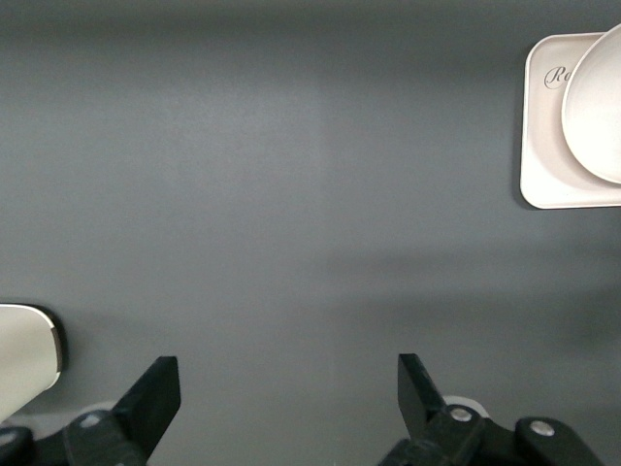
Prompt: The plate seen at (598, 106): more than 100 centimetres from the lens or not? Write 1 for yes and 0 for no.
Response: 0

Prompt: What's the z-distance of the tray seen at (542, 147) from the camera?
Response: 50.0 centimetres.

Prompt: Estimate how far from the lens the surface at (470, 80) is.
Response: 49.0 centimetres.

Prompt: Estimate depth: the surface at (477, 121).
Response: 49.8 centimetres.

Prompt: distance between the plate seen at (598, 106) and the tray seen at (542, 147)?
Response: 8.5 centimetres.

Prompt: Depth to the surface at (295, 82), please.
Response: 49.5 centimetres.

